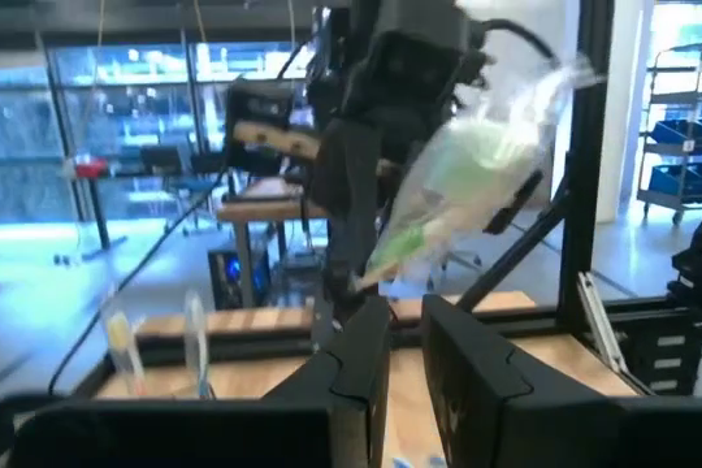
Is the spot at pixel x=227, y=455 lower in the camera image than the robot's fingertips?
Yes.

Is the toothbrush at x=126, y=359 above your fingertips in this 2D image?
No.

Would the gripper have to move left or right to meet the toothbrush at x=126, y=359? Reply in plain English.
The lateral correction needed for the toothbrush at x=126, y=359 is to the left.

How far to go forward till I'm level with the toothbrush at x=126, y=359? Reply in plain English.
Looking down the gripper's axis, the fingertips are behind the toothbrush at x=126, y=359 by 217 mm.

